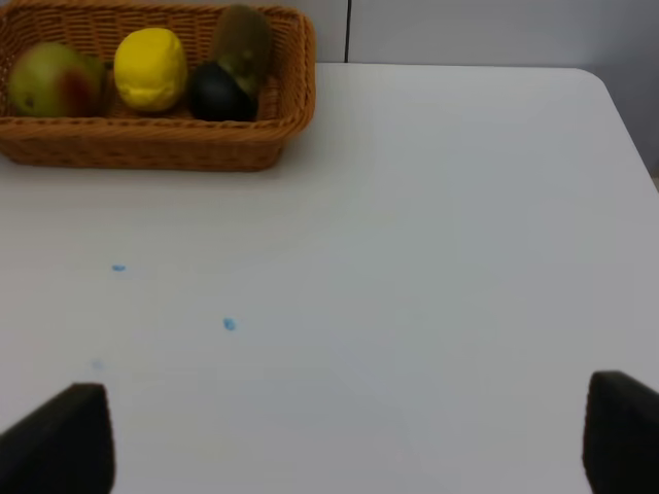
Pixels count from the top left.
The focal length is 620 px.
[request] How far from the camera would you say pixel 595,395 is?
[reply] 11.4 centimetres
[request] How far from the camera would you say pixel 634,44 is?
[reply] 65.3 centimetres
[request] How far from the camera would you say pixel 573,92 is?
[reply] 64.1 centimetres
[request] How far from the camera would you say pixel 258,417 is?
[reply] 39.4 centimetres
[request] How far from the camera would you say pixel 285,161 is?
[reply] 55.7 centimetres
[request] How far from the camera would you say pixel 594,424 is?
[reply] 11.5 centimetres
